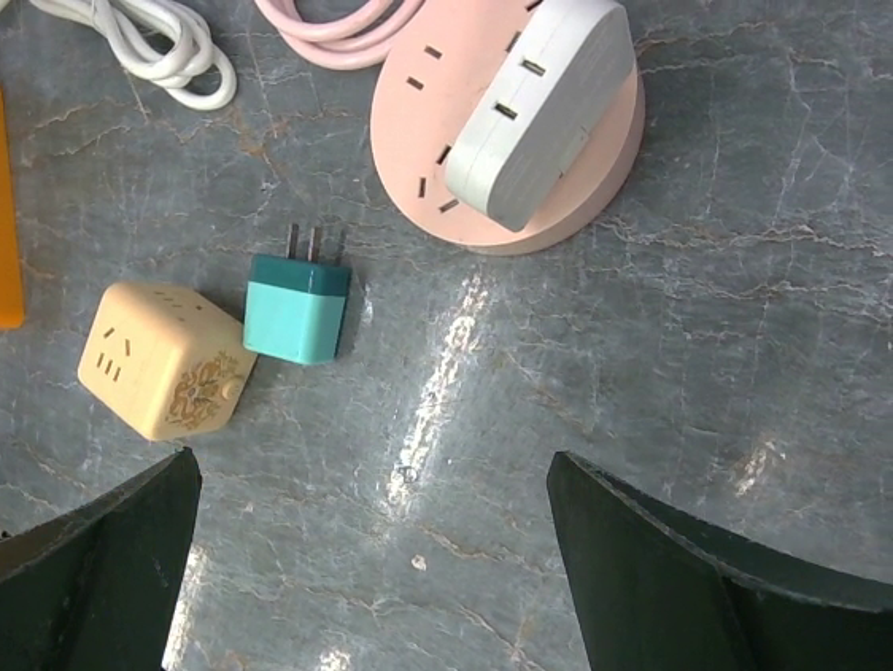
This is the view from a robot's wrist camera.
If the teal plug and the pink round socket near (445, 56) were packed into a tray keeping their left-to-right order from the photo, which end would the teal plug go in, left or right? left
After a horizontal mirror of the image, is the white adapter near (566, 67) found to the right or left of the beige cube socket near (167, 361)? left
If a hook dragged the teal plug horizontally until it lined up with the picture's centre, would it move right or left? right
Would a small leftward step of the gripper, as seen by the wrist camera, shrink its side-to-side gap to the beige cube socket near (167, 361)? yes
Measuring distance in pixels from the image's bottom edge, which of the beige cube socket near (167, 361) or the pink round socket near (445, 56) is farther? the pink round socket
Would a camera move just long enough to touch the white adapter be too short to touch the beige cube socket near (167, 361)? yes
